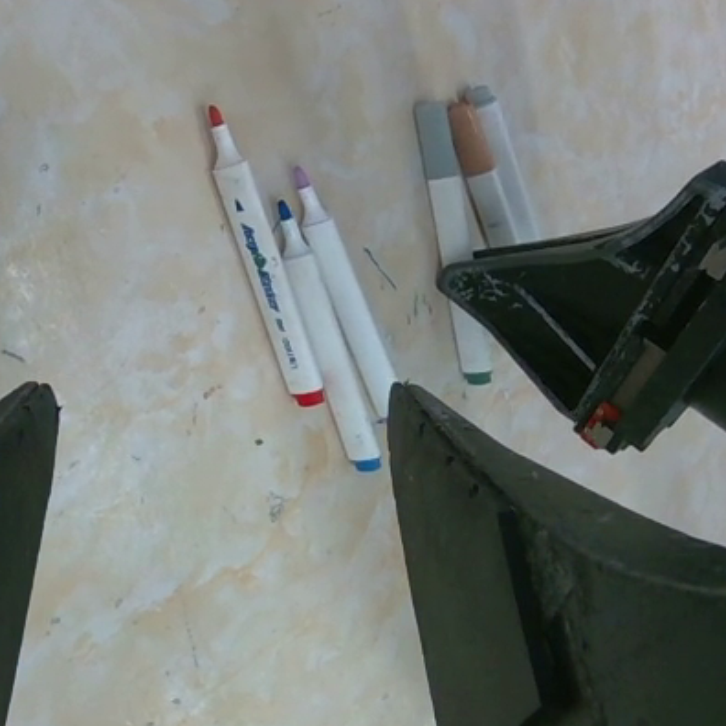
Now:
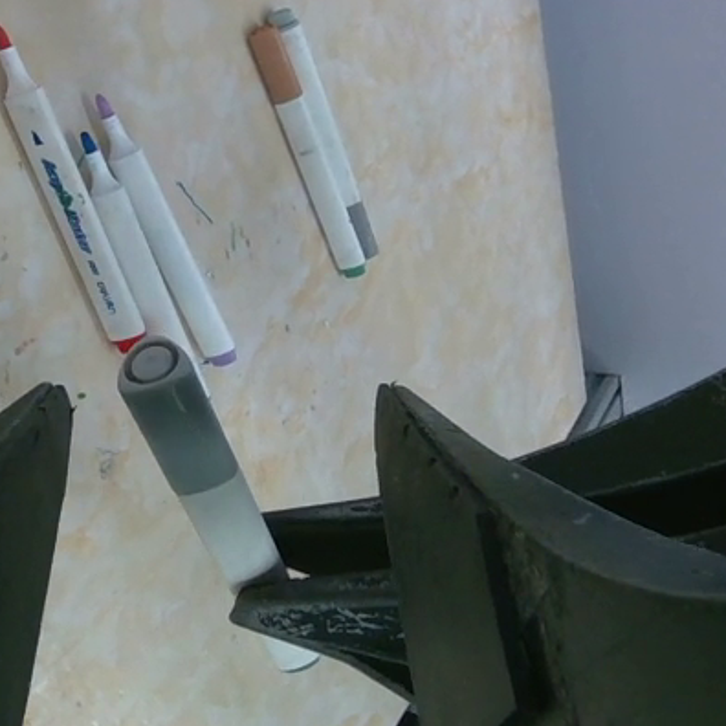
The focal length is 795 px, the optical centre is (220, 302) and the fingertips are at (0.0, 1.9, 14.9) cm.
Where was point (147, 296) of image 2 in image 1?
[327, 354]
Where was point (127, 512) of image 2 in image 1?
[292, 556]
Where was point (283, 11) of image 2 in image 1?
[480, 88]
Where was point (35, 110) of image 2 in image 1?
[239, 181]
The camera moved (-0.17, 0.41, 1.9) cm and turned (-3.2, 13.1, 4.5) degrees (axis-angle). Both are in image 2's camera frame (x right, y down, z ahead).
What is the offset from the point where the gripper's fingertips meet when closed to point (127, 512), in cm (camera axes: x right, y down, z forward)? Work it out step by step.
In image 1: (292, 556)
Lens distortion: small
Corrected for the turn = (292, 556) rotated by (3.2, -13.1, -4.5) degrees = (128, 509)
Parallax in y = 509 - 512 = -3 px, too small to triangulate
Estimated depth ≈ 28.4 cm
Right of the camera = (x - centre x) * depth / focal length = (127 - 220) * 28.4 / 795 = -3.3 cm
Down from the camera = (y - centre y) * depth / focal length = (512 - 302) * 28.4 / 795 = 7.5 cm
From the fingertips = (right, down, depth) - fingertips = (-3.3, 7.5, 28.4) - (0.0, 1.9, 14.9) = (-3.3, 5.6, 13.5) cm
Between the fingers? no
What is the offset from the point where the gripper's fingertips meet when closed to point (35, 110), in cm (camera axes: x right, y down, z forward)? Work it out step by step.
In image 1: (239, 181)
Lens distortion: small
Corrected for the turn = (239, 181) rotated by (3.2, -13.1, -4.5) degrees = (42, 138)
Parallax in y = 138 - 110 = 28 px
Pixels from centre = 138 - 302 = -164 px
Depth = (focal length * move down - pixels from centre * move ahead) / parallax = (795 * 0.41 - (-164) * 1.9) / 28 = (325.95 - (-311.6)) / 28 = 637.55 / 28 = 22.8 cm
Right of the camera = (x - centre x) * depth / focal length = (35 - 220) * 22.8 / 795 = -5.3 cm
Down from the camera = (y - centre y) * depth / focal length = (110 - 302) * 22.8 / 795 = -5.5 cm
From the fingertips = (right, down, depth) - fingertips = (-5.3, -5.5, 22.8) - (0.0, 1.9, 14.9) = (-5.3, -7.4, 7.9) cm
Between the fingers? no
